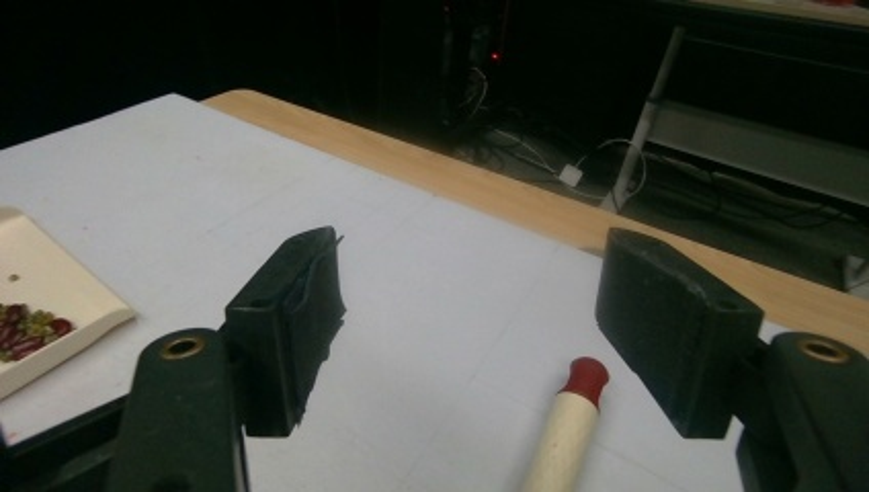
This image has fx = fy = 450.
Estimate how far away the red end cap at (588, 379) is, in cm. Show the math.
Actual span ≈ 1.8 cm
Opposite edges: (570, 372), (602, 385)
Span in the image = √((602 − 570)² + (385 − 372)²) = 35 px
Distance = focal length × actual span ÷ span in the image = 450 × 1.8 ÷ 35 = 23.1 cm
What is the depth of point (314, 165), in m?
0.44
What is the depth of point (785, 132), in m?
1.27
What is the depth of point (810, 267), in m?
1.40
